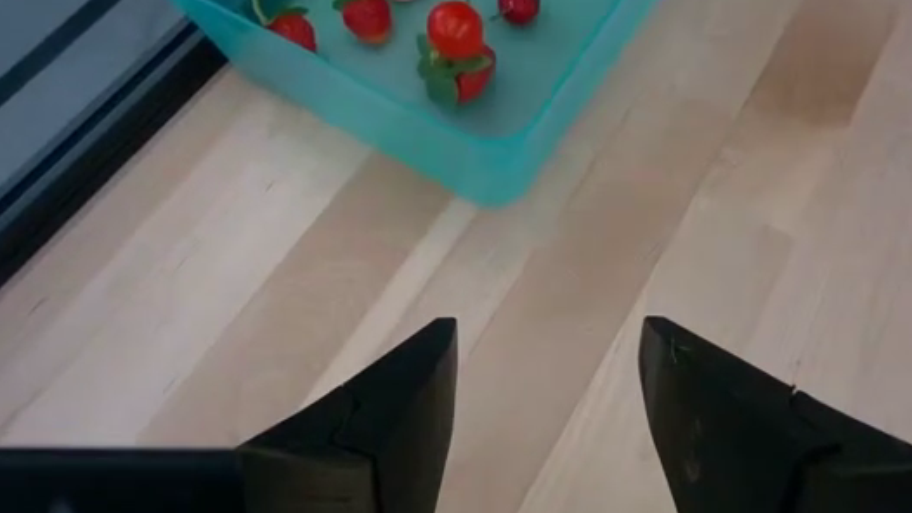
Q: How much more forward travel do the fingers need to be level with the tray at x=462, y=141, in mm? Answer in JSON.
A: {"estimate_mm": 104}
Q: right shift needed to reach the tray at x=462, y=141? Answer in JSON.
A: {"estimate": false}
